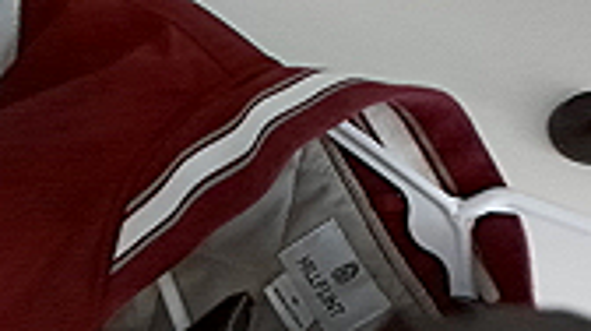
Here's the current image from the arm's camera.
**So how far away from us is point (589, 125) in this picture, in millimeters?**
195 millimeters

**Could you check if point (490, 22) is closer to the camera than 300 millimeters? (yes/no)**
Yes

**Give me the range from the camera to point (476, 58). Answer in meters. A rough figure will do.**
0.22 meters

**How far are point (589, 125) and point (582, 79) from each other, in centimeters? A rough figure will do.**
3 centimeters

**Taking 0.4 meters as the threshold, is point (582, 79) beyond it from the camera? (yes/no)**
No

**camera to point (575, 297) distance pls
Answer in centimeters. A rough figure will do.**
21 centimeters

